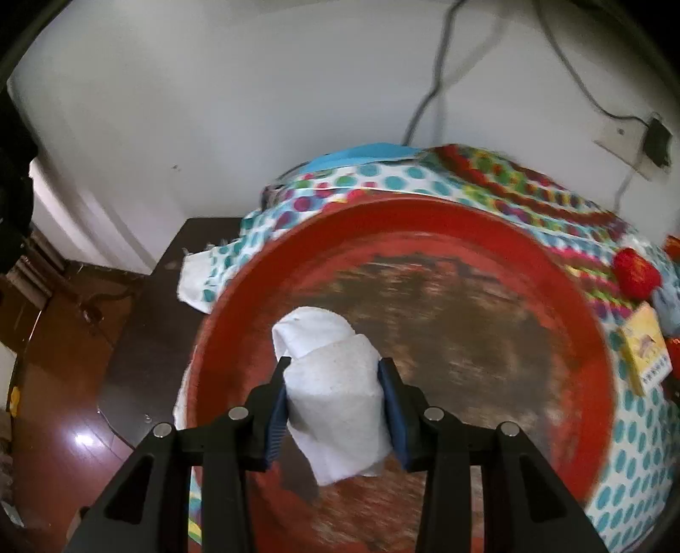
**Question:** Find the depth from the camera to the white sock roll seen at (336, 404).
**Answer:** Approximately 3.6 in.

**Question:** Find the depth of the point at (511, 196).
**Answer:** Approximately 10.7 in.

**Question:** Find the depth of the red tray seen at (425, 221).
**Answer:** Approximately 9.2 in.

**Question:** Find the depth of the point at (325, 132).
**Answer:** Approximately 12.9 in.

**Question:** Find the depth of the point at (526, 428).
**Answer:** Approximately 5.4 in.

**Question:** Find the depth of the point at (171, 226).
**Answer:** Approximately 24.1 in.

